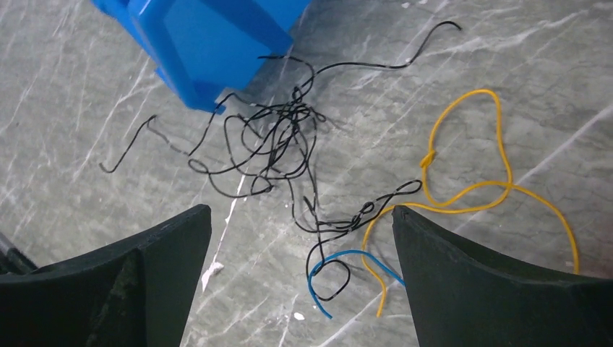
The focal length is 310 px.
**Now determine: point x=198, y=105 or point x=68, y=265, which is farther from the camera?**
point x=198, y=105

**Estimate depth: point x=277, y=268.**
238 millimetres

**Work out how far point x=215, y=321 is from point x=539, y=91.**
282 millimetres

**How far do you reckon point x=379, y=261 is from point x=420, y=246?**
103 millimetres

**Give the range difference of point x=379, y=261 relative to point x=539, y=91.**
34 millimetres

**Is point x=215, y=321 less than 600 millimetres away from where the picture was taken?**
yes

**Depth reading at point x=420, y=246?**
110 millimetres

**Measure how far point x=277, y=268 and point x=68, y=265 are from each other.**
172 millimetres

